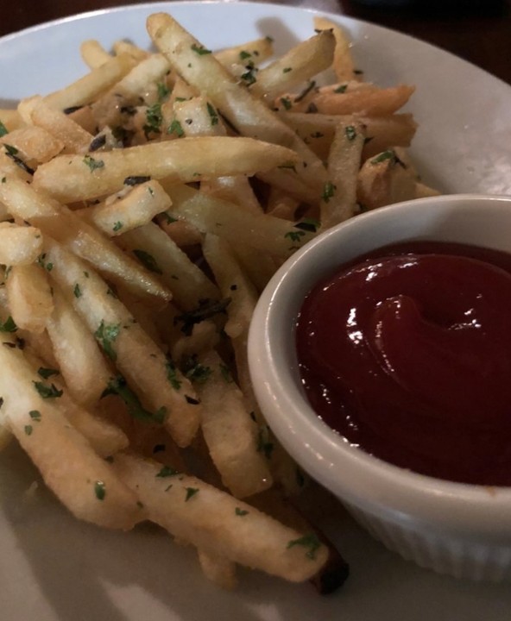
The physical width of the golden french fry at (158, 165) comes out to 0.9 centimetres.
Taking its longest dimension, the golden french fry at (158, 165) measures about 6.6 centimetres.
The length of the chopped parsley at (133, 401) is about 1.6 centimetres.
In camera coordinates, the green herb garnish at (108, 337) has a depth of 26.5 centimetres.
